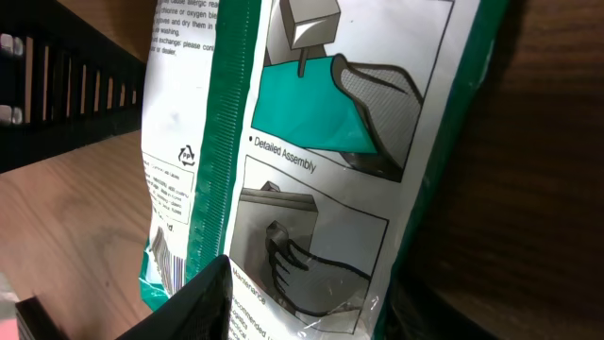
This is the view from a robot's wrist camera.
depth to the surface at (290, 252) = 92 millimeters.
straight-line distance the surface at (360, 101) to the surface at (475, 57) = 26 millimeters.
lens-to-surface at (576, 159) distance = 65 millimeters.
